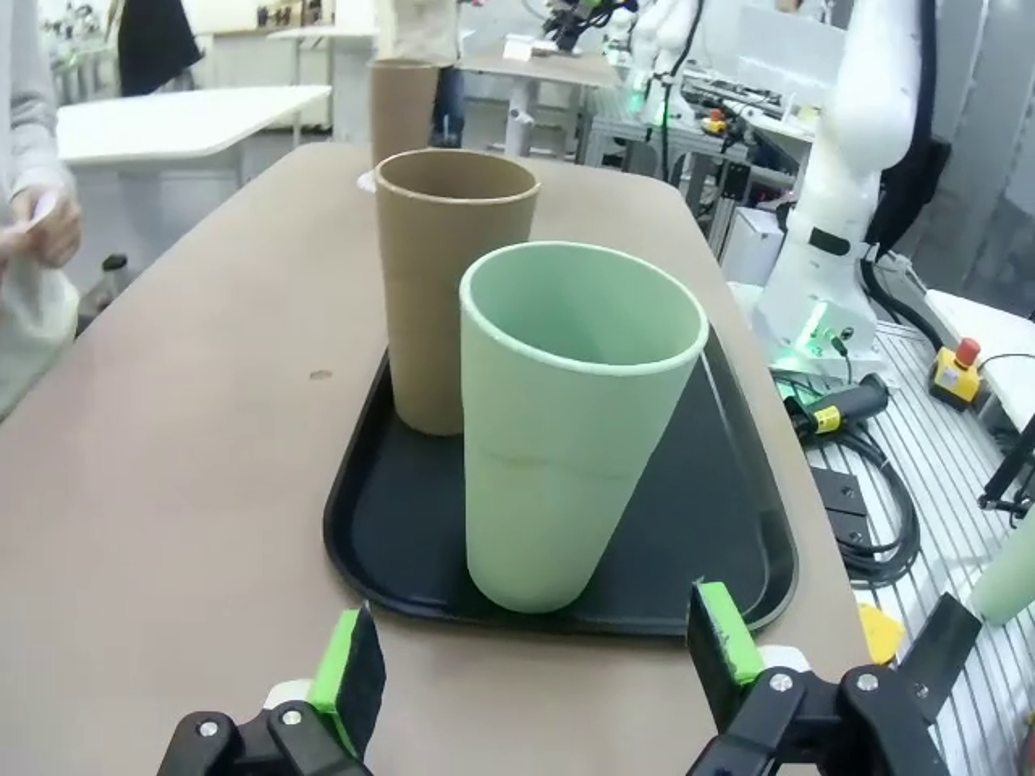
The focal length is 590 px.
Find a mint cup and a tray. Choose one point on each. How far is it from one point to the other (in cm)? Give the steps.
Mint cup: at (584, 340), depth ≈ 25.1 cm
Tray: at (705, 516), depth ≈ 33.7 cm
Difference across the image ≈ 12.9 cm
Depth difference = 33.7 - 25.1 = 8.6 cm
Distance = √(difference across the image² + depth difference²) = √(12.9² + 8.6²) = 15.5 cm
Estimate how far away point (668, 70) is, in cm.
200.0
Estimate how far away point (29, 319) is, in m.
0.441
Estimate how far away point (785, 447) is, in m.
0.395
